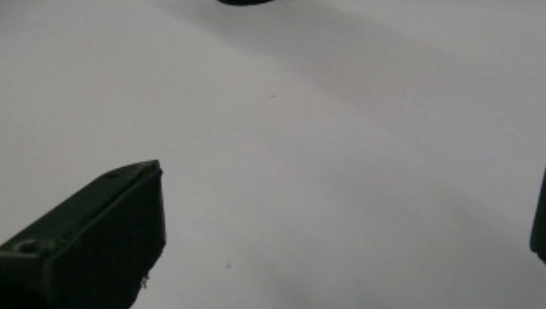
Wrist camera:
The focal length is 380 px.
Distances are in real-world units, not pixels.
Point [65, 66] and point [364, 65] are 9.2 inches apart.
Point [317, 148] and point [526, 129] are 4.2 inches apart.
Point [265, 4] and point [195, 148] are 6.3 inches apart.
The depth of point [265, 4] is 12.4 inches.
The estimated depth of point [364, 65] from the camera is 9.3 inches.
